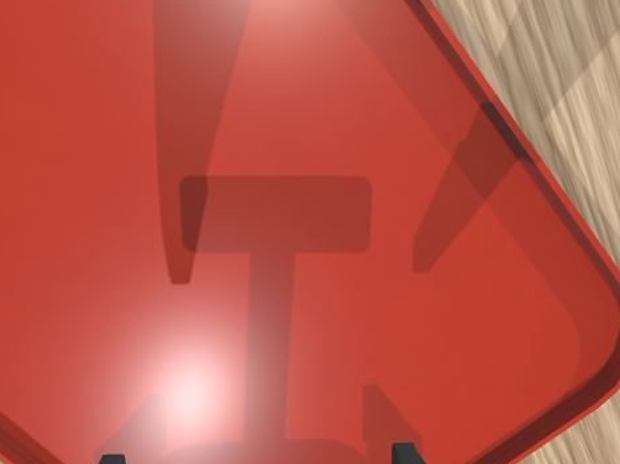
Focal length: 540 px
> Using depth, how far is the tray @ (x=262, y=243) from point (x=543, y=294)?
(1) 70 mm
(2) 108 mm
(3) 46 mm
2
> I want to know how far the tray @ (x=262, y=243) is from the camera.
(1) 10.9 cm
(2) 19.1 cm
2
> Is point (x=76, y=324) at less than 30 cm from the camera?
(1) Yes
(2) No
1
